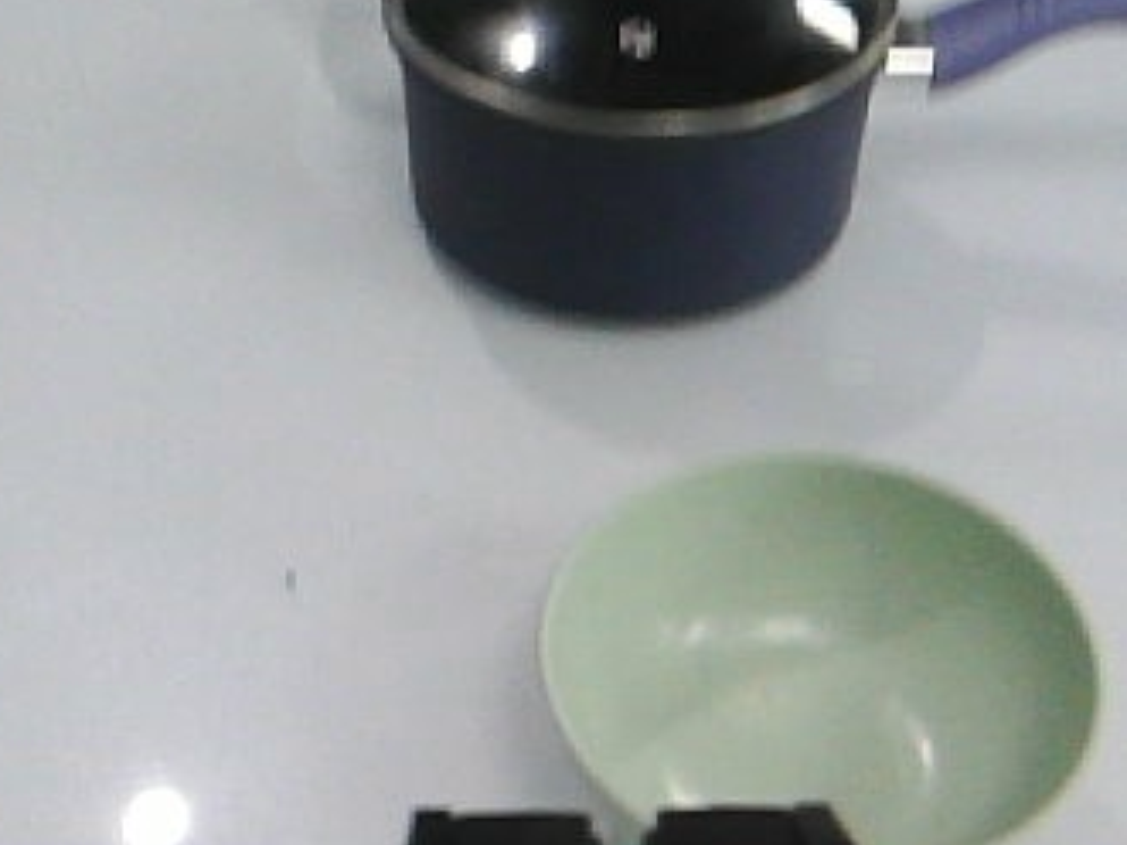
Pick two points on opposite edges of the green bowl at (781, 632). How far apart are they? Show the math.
Real span ≈ 13.5 cm
Edge pixels: (548, 595), (1092, 724)
Apparent span = √((1092 − 548)² + (724 − 595)²) = 559 px
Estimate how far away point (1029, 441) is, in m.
0.54
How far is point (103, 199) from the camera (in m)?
0.61
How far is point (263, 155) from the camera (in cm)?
63.6
